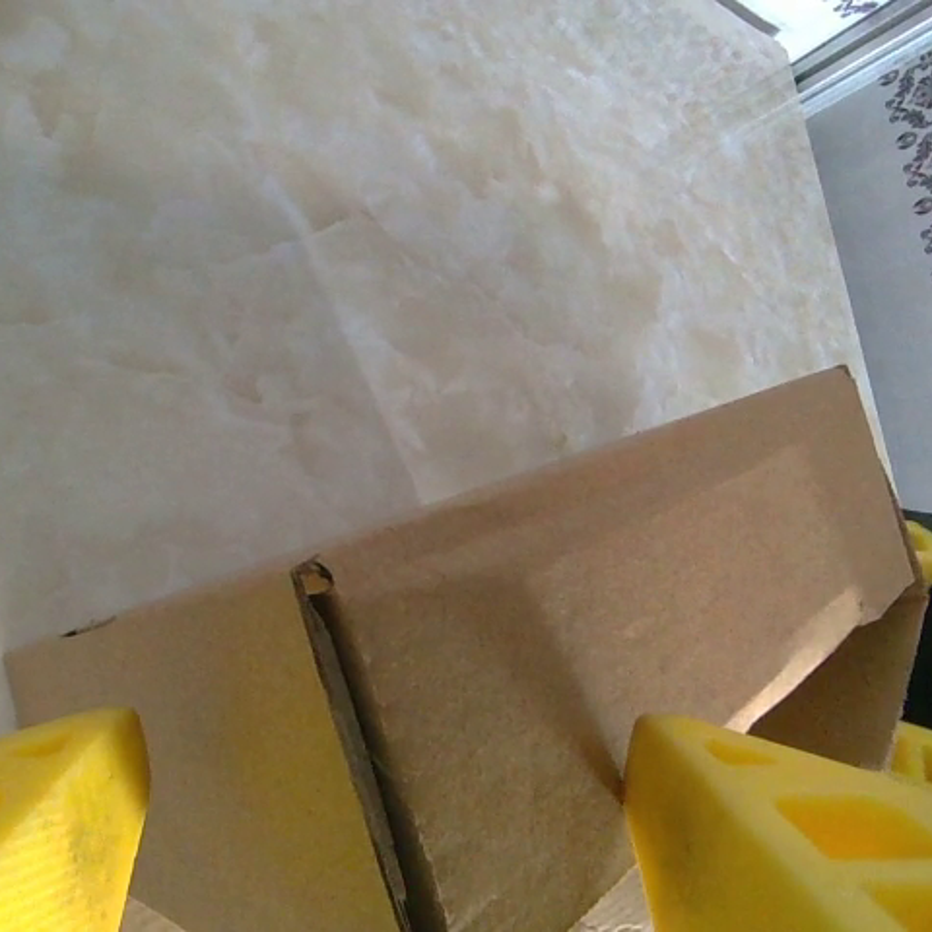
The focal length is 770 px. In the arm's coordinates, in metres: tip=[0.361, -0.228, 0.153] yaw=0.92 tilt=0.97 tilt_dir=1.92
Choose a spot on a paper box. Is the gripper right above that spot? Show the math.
Paper box: pixel (548, 600)
Spot straight below the gripper: (387, 751)
Offset right in the image ≈ 0.012 m
Offset up in the image ≈ 0.018 m
Image right, in the arm's axes = (cos(yaw), sin(yaw)) = (cos(0.92), sin(0.92)) = (0.606, 0.796)
Image up, in the arm's axes = (-sin(yaw), cos(yaw)) = (-0.796, 0.606)
Move = offset right · image right + offset up · image up = 0.012 · (0.606, 0.796) + 0.018 · (-0.796, 0.606) = (-0.007, 0.020) m
Target = tip + move = (0.361, -0.228) + (-0.007, 0.020) = (0.354, -0.208) m
Length of the move = √((-0.007)² + 0.020²) = 0.021 m
Lined up (within 0.02 m)? 0.021 ≥ 0.02, so no
